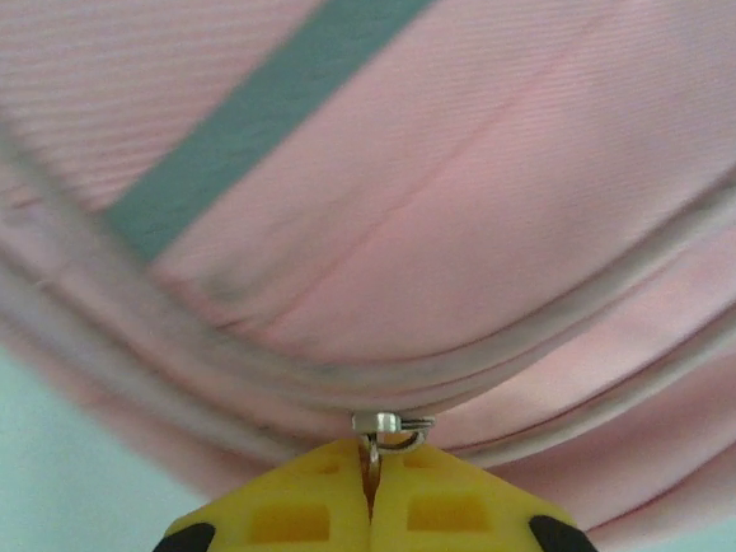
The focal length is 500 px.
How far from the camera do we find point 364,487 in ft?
0.241

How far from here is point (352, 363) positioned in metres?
0.099

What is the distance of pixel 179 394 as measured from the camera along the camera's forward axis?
101 mm

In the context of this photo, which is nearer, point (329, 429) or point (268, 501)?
point (268, 501)

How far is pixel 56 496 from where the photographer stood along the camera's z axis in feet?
0.556

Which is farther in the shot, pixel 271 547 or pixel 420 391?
pixel 420 391

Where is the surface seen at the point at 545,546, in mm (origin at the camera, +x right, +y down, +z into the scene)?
(21, 31, 58)

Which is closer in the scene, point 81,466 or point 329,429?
point 329,429

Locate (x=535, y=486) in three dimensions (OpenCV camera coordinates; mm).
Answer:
(45, 56, 133)

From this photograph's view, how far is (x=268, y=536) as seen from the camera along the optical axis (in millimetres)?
68

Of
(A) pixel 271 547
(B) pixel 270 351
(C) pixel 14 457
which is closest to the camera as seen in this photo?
(A) pixel 271 547

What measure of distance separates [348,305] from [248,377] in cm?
2.5

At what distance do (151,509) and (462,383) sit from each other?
13.0cm

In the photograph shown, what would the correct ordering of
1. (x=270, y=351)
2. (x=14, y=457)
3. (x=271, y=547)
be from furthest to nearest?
1. (x=14, y=457)
2. (x=270, y=351)
3. (x=271, y=547)

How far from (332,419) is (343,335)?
0.060ft

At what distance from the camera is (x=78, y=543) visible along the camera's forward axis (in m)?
0.169

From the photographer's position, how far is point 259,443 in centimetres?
10.3

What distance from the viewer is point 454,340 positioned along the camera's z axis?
0.101 m

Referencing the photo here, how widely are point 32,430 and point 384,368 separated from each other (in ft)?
0.472

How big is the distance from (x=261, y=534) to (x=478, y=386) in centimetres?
5.3

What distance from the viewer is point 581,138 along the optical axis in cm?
9.2

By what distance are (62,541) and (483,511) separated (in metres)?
0.168

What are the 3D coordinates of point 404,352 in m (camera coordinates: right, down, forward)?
(0.007, 0.015, 0.100)
